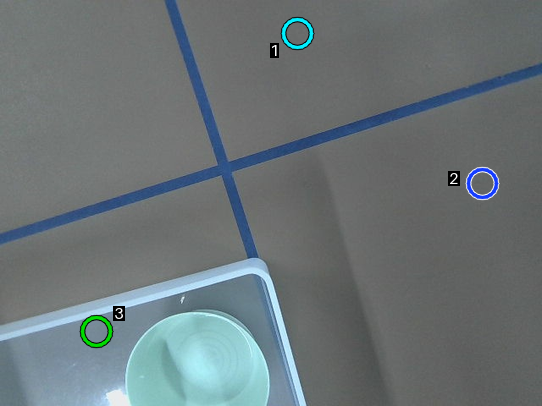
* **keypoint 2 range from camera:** 36.2 cm
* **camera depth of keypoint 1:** 35.8 cm
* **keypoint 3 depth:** 37.1 cm
